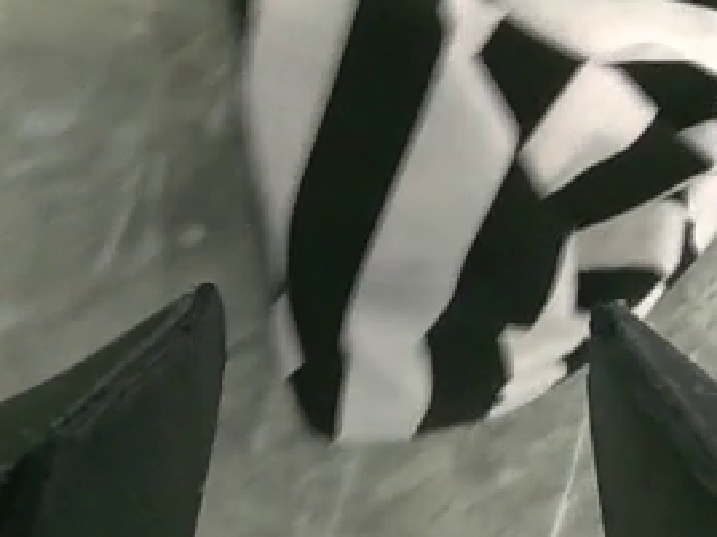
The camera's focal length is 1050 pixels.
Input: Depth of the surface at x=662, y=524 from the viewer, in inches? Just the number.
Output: 4
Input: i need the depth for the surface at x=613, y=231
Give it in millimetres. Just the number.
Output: 235
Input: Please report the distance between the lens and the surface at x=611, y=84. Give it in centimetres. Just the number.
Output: 21
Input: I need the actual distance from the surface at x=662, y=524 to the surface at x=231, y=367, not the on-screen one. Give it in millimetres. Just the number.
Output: 175
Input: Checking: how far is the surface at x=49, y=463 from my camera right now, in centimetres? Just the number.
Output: 9
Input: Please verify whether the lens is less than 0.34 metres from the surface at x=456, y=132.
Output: Yes
